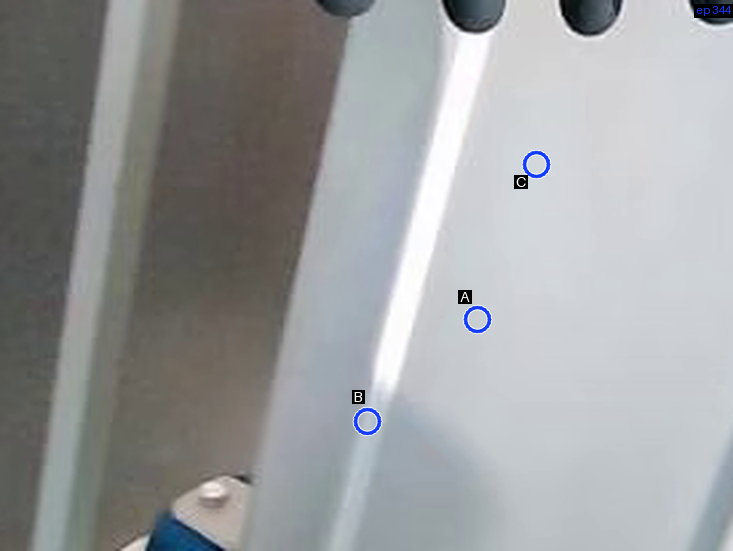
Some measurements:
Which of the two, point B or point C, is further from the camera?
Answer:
Looking at point B and point C, the one further back is point B.
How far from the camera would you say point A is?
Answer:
Relative to the camera, point A sits at a depth of 0.261 metres.
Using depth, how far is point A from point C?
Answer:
The distance of point A from point C is about 0.052 metres.
